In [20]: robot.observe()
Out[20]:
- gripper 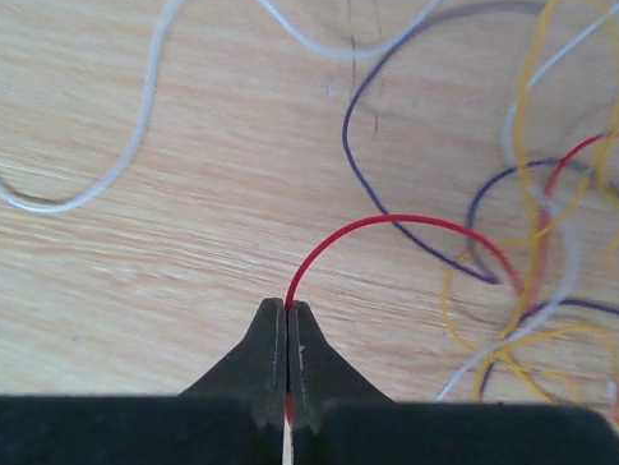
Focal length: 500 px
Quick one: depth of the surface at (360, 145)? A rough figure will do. 21 cm.
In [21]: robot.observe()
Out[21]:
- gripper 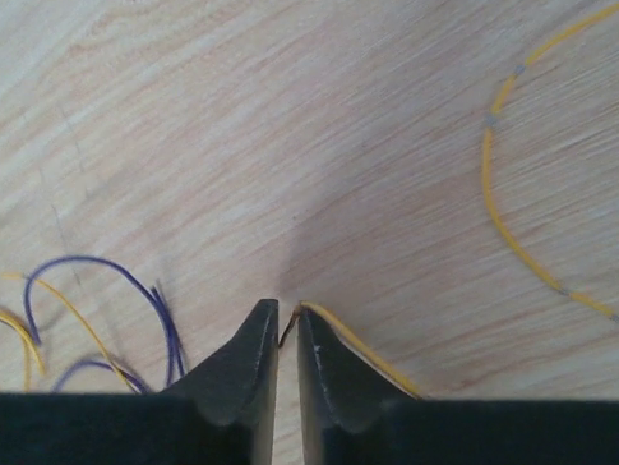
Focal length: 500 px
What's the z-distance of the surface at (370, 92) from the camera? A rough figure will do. 15 cm.
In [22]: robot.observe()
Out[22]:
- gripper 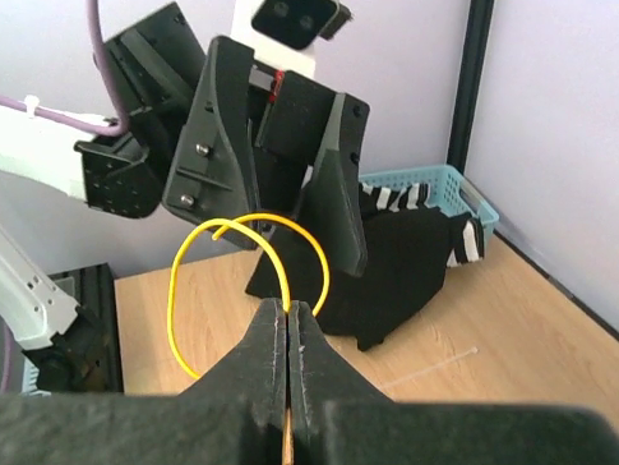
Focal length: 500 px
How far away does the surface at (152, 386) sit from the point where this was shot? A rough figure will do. 70 cm.
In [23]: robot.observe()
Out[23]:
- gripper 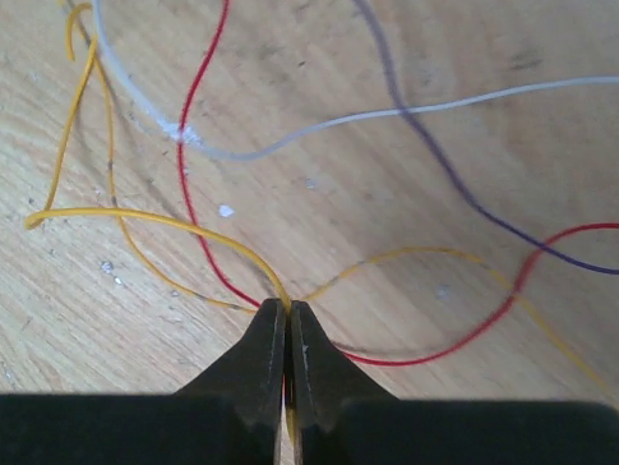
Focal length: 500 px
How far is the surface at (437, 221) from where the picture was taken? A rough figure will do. 20 cm.
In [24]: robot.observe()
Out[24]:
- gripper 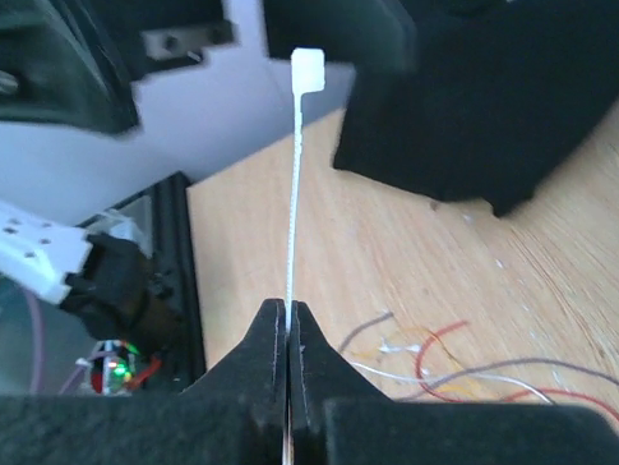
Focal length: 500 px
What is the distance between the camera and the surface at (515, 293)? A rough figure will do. 44 cm.
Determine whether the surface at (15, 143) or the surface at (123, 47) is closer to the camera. The surface at (123, 47).
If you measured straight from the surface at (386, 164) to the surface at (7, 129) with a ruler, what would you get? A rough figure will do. 53 cm.
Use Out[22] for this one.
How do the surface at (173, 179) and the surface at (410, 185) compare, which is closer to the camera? The surface at (173, 179).
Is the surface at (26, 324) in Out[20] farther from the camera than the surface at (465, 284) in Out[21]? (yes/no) Yes.
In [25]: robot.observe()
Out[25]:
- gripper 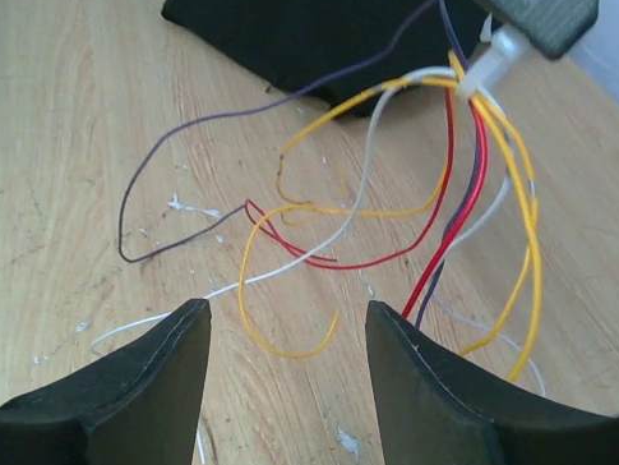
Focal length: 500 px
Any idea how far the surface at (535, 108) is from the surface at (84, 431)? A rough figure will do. 58 cm.
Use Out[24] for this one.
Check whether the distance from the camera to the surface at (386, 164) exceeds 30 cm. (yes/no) Yes.
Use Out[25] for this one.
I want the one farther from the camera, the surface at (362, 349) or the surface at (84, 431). The surface at (362, 349).
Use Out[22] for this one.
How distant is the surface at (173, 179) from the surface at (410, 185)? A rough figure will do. 81 cm.
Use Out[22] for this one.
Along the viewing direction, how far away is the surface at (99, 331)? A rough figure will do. 63 cm.
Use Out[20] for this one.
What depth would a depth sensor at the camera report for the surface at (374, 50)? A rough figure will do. 21 cm.
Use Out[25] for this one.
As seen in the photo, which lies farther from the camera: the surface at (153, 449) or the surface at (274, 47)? The surface at (274, 47).
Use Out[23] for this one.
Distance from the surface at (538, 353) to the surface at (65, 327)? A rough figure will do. 20 cm.
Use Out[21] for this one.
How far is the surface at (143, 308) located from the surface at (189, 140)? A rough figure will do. 6 cm.
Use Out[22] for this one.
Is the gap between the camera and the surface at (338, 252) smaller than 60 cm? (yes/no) Yes.
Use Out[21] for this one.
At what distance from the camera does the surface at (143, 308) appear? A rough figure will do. 18 cm.
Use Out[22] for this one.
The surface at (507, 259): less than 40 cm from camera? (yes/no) No.
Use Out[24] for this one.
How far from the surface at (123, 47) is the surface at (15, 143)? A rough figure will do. 65 cm.
